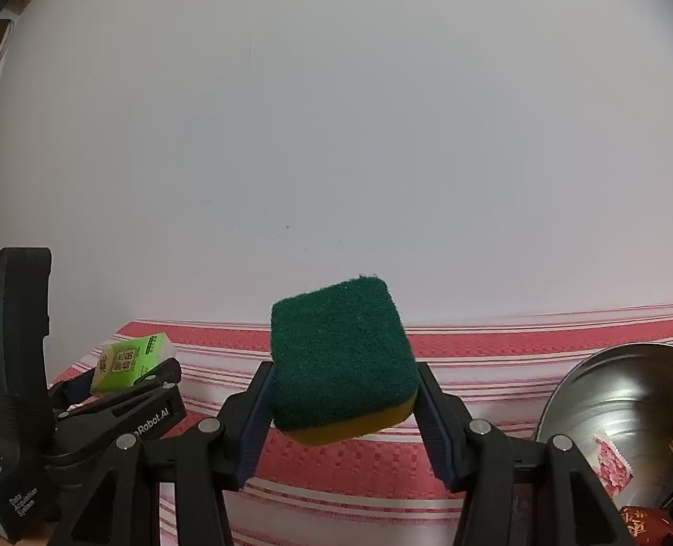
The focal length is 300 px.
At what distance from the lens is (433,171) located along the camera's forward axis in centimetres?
31.9

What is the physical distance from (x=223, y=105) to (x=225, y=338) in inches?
12.46

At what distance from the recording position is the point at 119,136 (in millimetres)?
367

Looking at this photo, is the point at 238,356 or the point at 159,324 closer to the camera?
the point at 238,356

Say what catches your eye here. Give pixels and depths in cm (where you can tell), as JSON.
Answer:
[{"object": "steel bowl", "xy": [628, 393]}, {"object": "white wall", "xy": [339, 129], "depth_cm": 32.2}, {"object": "tissue pack", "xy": [130, 362]}]

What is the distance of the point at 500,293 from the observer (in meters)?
0.349

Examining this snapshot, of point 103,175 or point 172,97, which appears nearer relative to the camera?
point 172,97

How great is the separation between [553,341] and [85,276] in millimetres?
862

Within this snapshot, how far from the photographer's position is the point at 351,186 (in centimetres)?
34.5

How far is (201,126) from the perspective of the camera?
0.347m

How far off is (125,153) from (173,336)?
318 millimetres

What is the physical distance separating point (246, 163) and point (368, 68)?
0.637ft

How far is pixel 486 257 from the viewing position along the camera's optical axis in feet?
1.113

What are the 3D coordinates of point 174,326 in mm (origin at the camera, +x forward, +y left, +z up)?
(431, 265, -84)

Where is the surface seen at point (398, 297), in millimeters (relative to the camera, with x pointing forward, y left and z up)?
(383, -81, -32)

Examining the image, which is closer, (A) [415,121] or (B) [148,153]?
(A) [415,121]

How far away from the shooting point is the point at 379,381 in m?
0.097

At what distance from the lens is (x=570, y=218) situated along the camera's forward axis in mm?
293
